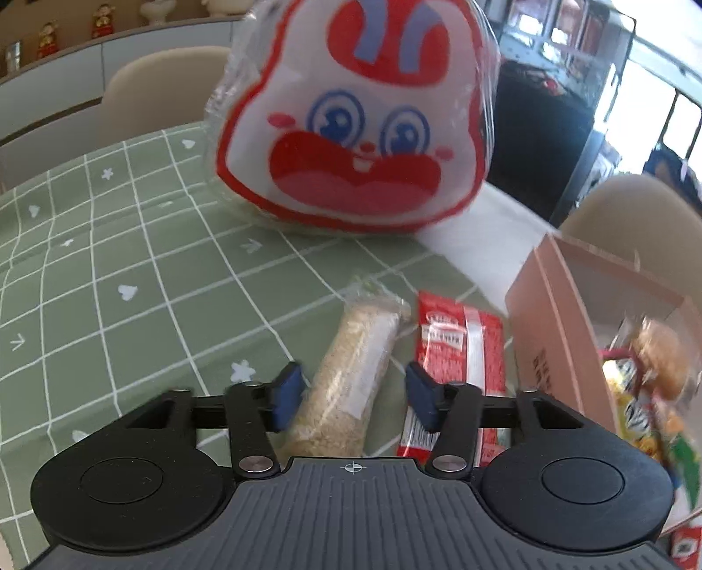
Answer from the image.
Q: What's the range from the camera to the green tablecloth at (132, 246)?
A: About 8.4 inches from the camera.
Q: Of the spot at pixel (311, 297) and the spot at pixel (153, 338), which lies nearer to the camera?
A: The spot at pixel (153, 338), by the look of it.
Q: distance from the green tablecloth at (132, 246) to the spot at pixel (335, 212)?
A: The distance is about 6.4 inches.
Q: Identify whichever of the spot at pixel (621, 203) and the spot at pixel (334, 116) lies farther from the camera.
A: That's the spot at pixel (621, 203).
Q: From the camera, how far is the spot at pixel (308, 76)?
A: Depth: 6.7 inches.
Q: How far does the spot at pixel (226, 312) lie from the point of view of this shot?
A: Roughly 7.4 inches from the viewpoint.
